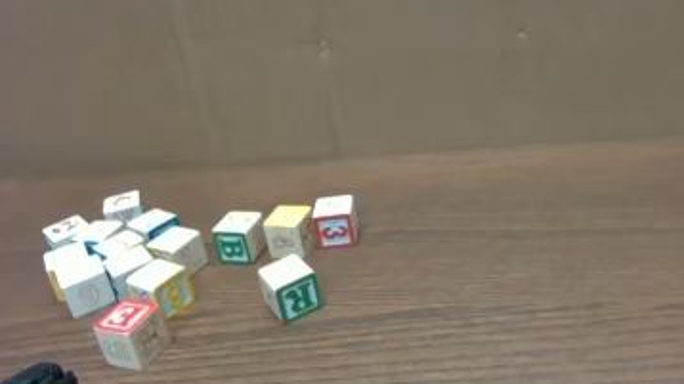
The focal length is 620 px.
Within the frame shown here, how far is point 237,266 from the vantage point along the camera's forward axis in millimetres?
498

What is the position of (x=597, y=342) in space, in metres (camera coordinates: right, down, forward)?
(0.149, 0.088, 0.350)

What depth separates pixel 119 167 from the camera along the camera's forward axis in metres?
0.732

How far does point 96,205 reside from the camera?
2.146 feet

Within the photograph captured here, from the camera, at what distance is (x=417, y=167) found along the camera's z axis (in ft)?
1.977

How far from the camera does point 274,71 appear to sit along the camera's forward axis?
24.85 inches

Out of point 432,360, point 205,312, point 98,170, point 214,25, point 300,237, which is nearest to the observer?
point 432,360

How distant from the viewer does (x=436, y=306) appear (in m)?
0.407

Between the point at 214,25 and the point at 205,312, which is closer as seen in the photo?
the point at 205,312

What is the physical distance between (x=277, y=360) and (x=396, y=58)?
32.3 centimetres

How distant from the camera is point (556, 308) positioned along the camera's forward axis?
0.384 meters

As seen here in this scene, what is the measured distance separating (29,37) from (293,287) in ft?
1.505

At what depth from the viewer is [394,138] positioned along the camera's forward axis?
0.635 metres

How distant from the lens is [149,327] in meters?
0.409

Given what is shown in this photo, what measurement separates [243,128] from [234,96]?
0.119 ft

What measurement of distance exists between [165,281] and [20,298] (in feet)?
0.490

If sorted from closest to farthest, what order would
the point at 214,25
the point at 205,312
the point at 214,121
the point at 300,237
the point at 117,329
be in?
the point at 117,329 → the point at 205,312 → the point at 300,237 → the point at 214,25 → the point at 214,121

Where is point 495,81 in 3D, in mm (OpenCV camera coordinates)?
(149, -107, 583)

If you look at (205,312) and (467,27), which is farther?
(467,27)

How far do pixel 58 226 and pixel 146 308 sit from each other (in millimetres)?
181

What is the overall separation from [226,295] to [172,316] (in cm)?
3.9

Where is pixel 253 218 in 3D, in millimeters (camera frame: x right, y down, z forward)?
(-68, 21, 498)

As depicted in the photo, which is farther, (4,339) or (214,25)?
(214,25)
